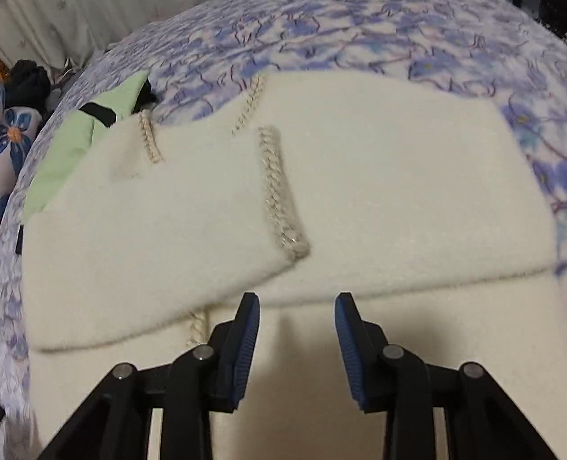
If I'm looking through this camera, how far away is the point at 358,282, in m? Tell me briefly. Around 0.160 m.
Estimate how far from the lens the point at 101,82 is. (in m) Tell me briefly. About 0.563 m from the camera.
Tell me: the point at 303,108 or the point at 337,264, which is nearer the camera? Tell me briefly. The point at 337,264, it seems.
how about the point at 244,430, is it farther than 0.1 m from the camera
Return a boolean. true
